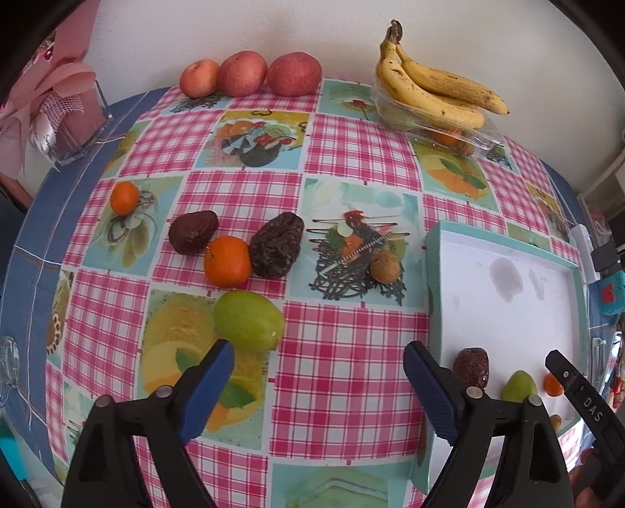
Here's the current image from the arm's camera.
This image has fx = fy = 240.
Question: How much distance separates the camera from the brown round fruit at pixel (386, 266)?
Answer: approx. 175mm

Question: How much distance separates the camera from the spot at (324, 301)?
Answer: approx. 186mm

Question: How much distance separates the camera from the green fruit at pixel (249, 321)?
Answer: approx. 144mm

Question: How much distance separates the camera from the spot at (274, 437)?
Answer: approx. 148mm

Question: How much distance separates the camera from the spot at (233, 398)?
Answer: approx. 155mm

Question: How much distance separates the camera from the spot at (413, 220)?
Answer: approx. 217mm

